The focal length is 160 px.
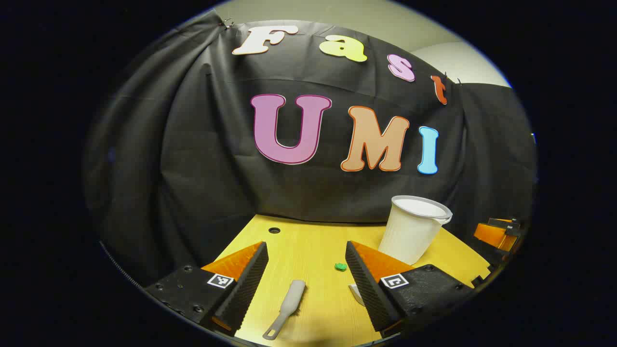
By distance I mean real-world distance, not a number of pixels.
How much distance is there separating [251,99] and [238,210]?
576 mm

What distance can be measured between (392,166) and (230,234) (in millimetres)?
871

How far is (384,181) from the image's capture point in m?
0.656

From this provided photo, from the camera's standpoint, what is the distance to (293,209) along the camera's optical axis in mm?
693

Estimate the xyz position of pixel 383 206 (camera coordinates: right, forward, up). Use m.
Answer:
(0.369, 0.685, -0.165)

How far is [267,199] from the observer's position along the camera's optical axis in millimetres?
679

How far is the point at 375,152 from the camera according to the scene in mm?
608

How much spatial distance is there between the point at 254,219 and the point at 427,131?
1017mm

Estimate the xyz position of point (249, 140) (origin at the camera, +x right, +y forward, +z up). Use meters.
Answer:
(-0.243, 0.589, 0.169)

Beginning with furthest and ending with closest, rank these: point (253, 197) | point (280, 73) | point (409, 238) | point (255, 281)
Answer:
point (253, 197)
point (280, 73)
point (409, 238)
point (255, 281)

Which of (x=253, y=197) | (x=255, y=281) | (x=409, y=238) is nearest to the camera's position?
(x=255, y=281)

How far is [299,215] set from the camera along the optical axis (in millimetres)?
703

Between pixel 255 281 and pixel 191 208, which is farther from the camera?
pixel 191 208

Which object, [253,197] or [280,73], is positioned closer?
[280,73]

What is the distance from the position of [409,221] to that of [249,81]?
0.817 metres

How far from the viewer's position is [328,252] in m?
0.495

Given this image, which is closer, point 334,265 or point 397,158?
point 334,265

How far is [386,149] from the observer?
61.0 cm

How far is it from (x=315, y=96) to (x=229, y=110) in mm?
359

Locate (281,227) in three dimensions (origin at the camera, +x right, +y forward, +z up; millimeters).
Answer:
(-123, 650, -260)

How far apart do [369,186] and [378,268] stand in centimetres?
61.8

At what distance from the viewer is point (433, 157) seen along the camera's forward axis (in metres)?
0.625

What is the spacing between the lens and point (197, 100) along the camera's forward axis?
44.9 centimetres
